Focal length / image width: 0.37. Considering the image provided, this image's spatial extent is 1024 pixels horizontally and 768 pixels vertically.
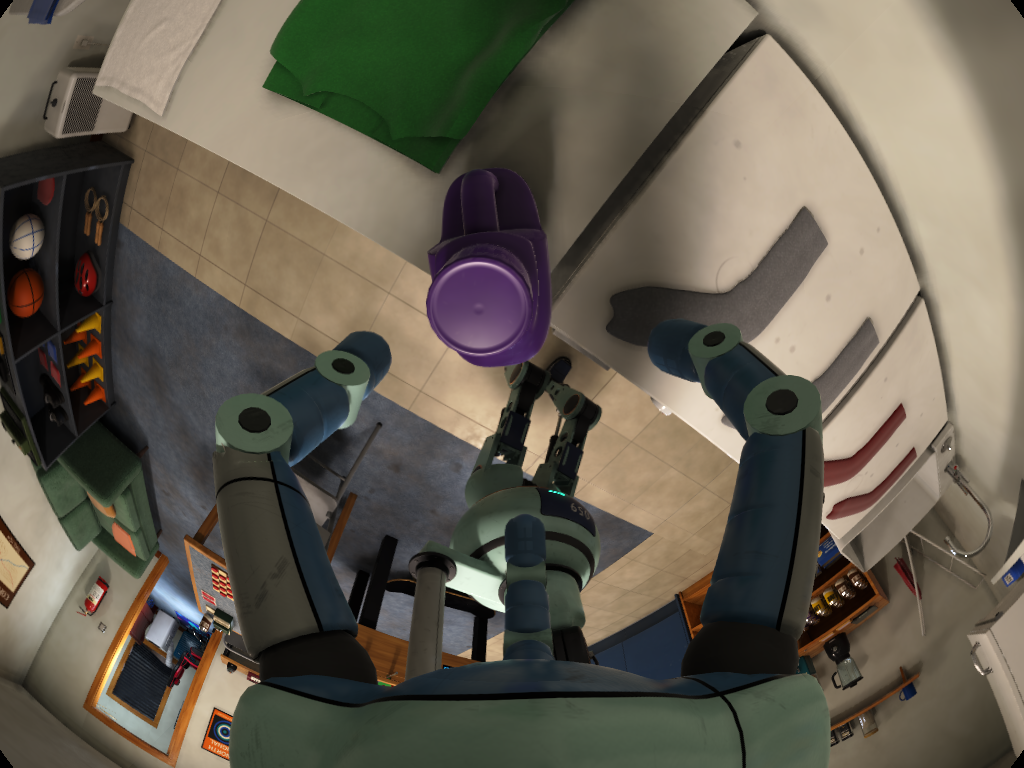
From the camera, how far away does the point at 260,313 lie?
1363mm

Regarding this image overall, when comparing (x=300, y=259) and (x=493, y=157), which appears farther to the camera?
(x=300, y=259)

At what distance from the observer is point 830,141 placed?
1.134 ft

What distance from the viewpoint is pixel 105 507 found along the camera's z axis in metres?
1.31

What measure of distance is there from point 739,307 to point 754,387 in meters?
0.51

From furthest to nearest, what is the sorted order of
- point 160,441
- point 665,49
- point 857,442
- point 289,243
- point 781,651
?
point 160,441, point 289,243, point 857,442, point 665,49, point 781,651

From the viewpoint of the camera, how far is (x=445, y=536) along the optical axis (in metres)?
2.02

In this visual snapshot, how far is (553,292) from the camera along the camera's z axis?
0.53 m

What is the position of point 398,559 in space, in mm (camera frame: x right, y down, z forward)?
(-719, 1112, 2154)

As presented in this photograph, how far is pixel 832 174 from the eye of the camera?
0.37 m

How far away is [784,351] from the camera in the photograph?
20.54 inches

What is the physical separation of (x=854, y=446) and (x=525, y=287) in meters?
0.94

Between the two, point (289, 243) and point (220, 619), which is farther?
point (220, 619)

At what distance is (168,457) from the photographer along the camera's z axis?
1826 millimetres

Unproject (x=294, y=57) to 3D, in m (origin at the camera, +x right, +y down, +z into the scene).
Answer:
(-0.270, -0.406, 0.290)

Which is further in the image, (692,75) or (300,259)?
(300,259)

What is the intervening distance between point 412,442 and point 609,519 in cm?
112.7

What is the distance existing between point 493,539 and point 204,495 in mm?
2553

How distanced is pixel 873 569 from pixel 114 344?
202.91 inches

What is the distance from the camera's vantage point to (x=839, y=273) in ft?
1.47

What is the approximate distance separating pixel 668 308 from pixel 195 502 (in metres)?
3.16

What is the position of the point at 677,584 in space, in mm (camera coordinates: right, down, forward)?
(1222, 1480, 2348)

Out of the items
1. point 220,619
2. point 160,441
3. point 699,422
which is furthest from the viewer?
point 160,441
